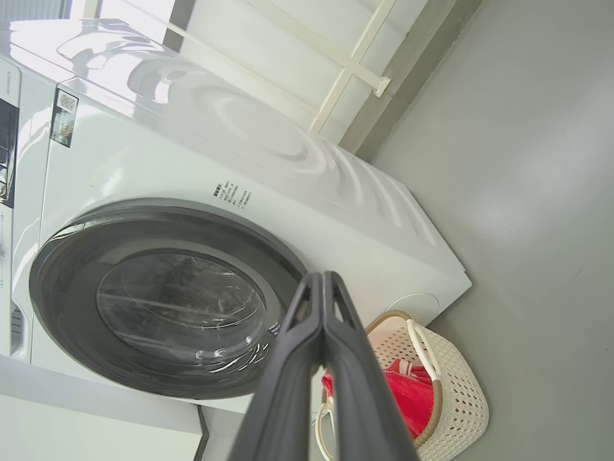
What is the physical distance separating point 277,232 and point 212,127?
0.594 ft

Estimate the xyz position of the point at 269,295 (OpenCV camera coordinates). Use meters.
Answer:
(-0.060, 0.102, 0.499)

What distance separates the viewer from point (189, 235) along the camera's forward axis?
1.392 ft

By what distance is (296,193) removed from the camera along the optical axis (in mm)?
451

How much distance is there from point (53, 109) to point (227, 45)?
2.909ft

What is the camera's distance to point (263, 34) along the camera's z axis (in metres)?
1.075

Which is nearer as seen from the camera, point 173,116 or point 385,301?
point 173,116

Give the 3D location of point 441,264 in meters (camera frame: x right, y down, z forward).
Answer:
(0.224, 0.057, 0.525)

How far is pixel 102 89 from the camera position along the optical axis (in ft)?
1.249

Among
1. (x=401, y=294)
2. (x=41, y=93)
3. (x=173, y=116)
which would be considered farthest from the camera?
(x=401, y=294)

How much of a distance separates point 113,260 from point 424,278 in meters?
0.488

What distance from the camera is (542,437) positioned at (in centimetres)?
39.5

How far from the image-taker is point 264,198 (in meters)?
0.436

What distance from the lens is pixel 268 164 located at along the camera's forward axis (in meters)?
0.467

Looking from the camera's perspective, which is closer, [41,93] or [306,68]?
[41,93]

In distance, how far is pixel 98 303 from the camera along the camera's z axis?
52.5cm

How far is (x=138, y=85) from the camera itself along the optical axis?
0.435 metres

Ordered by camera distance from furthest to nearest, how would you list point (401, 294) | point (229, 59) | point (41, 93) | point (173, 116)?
point (229, 59) → point (401, 294) → point (173, 116) → point (41, 93)

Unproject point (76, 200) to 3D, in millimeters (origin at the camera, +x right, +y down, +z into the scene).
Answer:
(-314, -41, 426)

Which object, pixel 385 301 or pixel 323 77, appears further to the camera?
pixel 323 77

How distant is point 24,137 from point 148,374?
0.471 metres

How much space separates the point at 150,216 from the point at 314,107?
0.954 meters

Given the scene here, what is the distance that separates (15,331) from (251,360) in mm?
416
